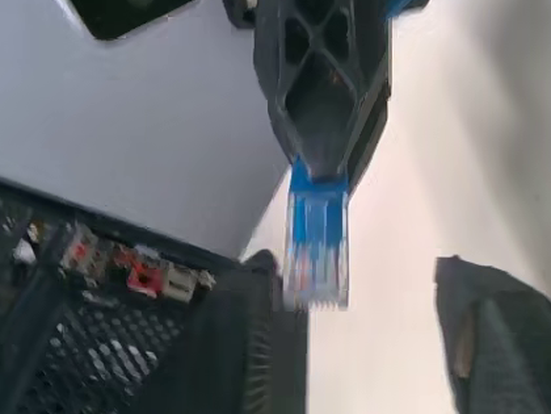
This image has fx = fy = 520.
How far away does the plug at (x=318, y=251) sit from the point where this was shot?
The z-distance from the camera to the plug at (x=318, y=251) is 8.8cm.
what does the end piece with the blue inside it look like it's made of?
clear plastic
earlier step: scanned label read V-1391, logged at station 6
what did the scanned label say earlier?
the scanned label read V-1391.
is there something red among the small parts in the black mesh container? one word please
yes
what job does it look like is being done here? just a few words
handling a network cable connector
